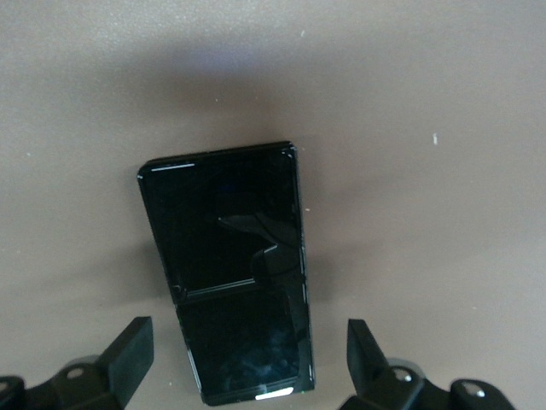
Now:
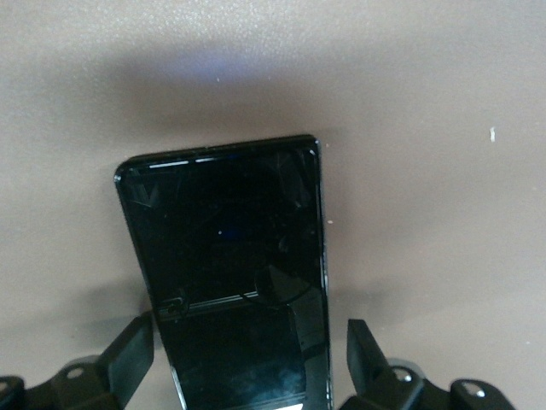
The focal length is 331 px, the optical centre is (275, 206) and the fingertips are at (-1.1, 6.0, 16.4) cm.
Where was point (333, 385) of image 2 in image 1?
[313, 359]
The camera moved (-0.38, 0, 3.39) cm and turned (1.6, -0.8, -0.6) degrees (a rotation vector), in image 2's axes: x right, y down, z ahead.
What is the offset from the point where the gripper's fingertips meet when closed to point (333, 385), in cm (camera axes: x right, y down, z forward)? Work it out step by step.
Match in image 1: (313, 359)
Lens distortion: small
With the camera's turn undone = (313, 359) rotated by (-1.6, 0.8, 0.6) degrees = (317, 371)
Disparity in x = 317 - 333 = -16 px
Pixels from centre = 317 - 275 = 42 px
Depth = (focal length · move right - pixels from centre · move ahead) / disparity = (331 · (-0.38) - 42 · 3.39) / (-16) = (-125.78 - 142.38) / (-16) = -268.16 / (-16) = 16.8 cm
Right of the camera = (x - centre x) · depth / focal length = (333 - 275) · 16.8 / 331 = 2.9 cm
Down from the camera = (y - centre y) · depth / focal length = (385 - 206) · 16.8 / 331 = 9.1 cm
Offset = (right, down, depth) - fingertips = (2.9, 9.1, 16.8) - (-1.1, 6.0, 16.4) = (4.0, 3.1, 0.4) cm
Would the fingertips close on that exact spot? no
